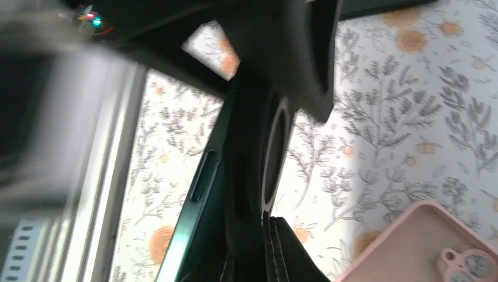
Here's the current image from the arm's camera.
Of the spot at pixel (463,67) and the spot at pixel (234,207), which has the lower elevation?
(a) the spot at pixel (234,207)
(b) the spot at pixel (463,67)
(b)

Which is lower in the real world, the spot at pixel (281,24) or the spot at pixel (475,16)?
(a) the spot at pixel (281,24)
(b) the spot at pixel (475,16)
(b)

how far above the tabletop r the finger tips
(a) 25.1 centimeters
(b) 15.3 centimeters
(b)

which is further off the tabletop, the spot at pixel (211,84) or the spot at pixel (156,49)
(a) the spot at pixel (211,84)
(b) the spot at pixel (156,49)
(b)

